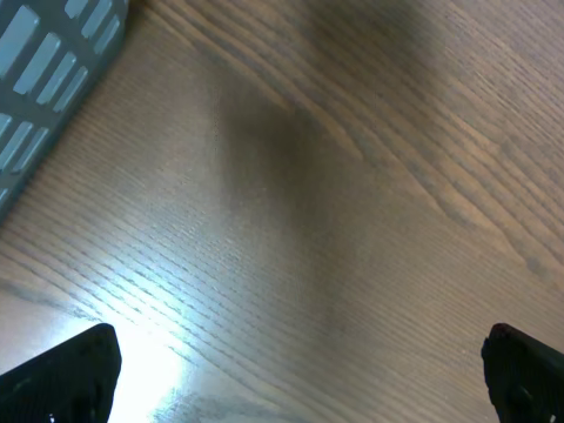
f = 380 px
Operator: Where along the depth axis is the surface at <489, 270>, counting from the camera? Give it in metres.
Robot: Estimated at 0.293 metres.
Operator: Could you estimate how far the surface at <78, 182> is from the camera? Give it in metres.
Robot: 0.246 metres from the camera.
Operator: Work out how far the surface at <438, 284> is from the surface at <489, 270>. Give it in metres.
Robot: Just about 0.045 metres.
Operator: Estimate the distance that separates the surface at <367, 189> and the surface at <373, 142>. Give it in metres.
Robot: Roughly 0.035 metres in a straight line.
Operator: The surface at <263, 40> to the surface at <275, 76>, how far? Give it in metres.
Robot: The distance is about 0.026 metres.
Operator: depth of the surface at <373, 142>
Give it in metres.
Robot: 0.276 metres from the camera.
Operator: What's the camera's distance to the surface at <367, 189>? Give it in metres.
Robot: 0.276 metres, roughly.
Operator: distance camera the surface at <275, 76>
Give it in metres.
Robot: The surface at <275, 76> sits about 0.264 metres away.
